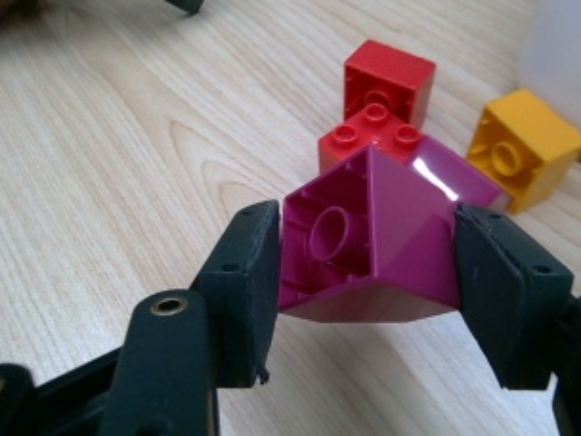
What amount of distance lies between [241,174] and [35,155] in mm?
94

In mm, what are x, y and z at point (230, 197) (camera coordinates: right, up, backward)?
(-23, 8, -170)

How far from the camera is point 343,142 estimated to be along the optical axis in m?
0.149

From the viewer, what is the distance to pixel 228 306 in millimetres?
73

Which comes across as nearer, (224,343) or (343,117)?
(224,343)

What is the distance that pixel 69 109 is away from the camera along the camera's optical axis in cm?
20.9

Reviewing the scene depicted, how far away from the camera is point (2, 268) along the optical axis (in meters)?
0.162

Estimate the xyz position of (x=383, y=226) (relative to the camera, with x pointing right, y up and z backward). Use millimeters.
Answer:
(17, -2, -75)

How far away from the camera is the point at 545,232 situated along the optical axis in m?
0.145

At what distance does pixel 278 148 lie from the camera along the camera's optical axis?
0.597ft

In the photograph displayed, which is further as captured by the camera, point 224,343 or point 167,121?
point 167,121

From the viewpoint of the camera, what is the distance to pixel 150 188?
176 millimetres

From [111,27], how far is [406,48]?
0.165m

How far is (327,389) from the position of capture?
0.410 feet

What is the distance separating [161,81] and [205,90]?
0.024 meters

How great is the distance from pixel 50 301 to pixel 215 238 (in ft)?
0.194

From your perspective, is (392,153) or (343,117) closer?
(392,153)

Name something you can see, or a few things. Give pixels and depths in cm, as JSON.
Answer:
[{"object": "orange block", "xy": [524, 144], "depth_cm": 13.2}, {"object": "magenta block", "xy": [379, 243], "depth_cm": 7.2}]
